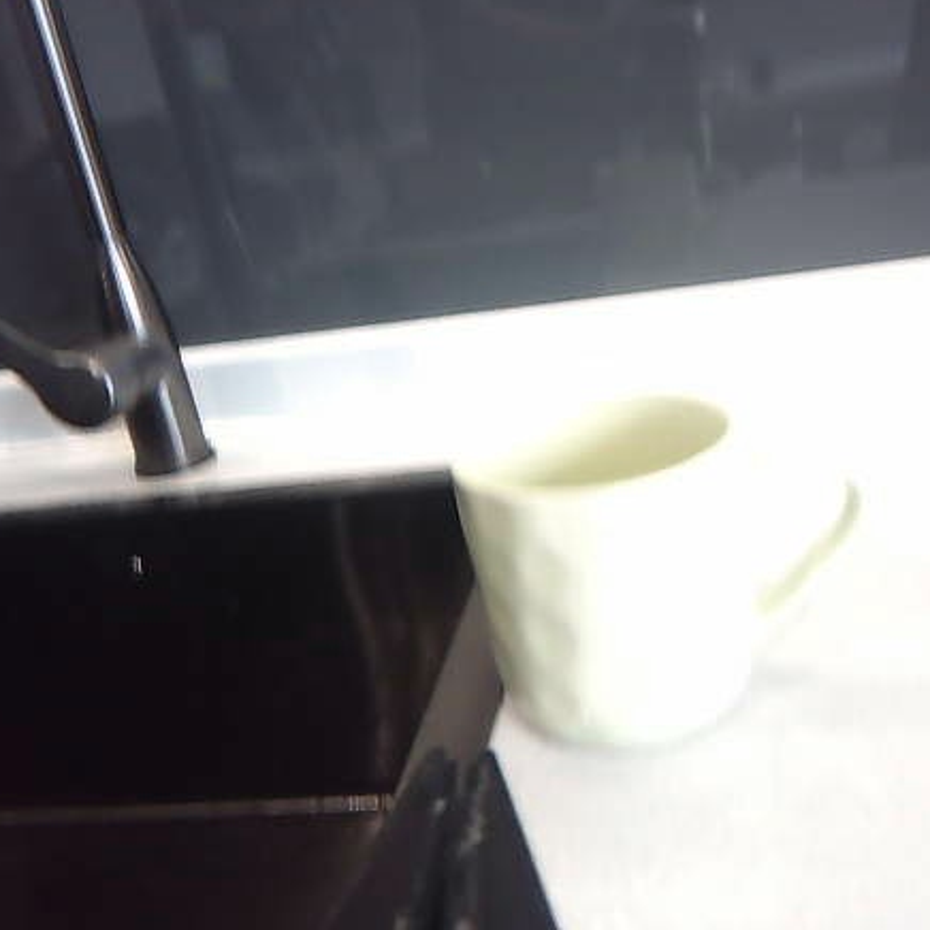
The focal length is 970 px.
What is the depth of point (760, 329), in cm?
59.8
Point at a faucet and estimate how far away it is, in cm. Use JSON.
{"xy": [131, 376], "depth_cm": 54.2}
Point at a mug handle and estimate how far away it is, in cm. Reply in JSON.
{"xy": [786, 587], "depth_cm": 31.8}
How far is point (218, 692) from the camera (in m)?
0.546
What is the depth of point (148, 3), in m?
0.590
